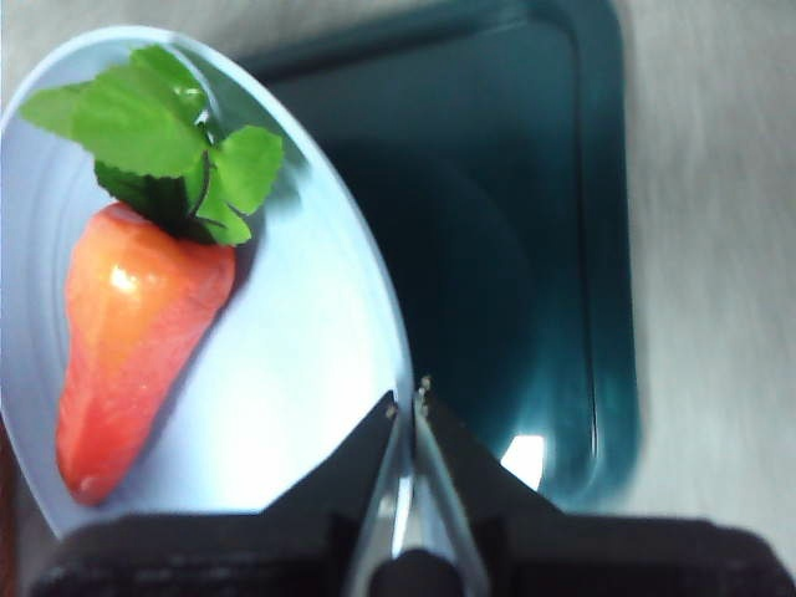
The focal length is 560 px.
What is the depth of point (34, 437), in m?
0.212
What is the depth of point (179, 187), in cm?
16.0
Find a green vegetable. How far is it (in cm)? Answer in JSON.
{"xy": [139, 117], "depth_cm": 14.1}
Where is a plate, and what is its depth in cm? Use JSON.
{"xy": [305, 347], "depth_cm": 17.1}
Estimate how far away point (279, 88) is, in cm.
21.1
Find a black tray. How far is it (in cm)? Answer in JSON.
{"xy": [465, 118], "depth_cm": 18.4}
